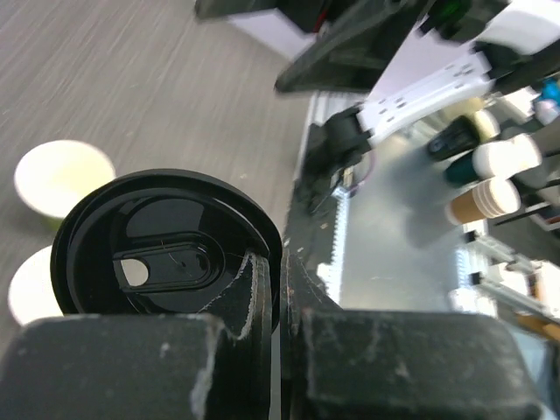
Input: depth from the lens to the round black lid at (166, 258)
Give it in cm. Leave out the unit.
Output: 15.0
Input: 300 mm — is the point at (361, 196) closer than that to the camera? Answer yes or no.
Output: No.
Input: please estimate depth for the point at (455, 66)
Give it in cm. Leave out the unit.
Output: 51.8
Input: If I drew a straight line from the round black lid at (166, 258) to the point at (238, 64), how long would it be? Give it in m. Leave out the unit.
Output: 0.641
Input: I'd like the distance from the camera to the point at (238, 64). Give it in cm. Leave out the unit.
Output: 70.2
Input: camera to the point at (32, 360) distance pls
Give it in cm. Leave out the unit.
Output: 3.1
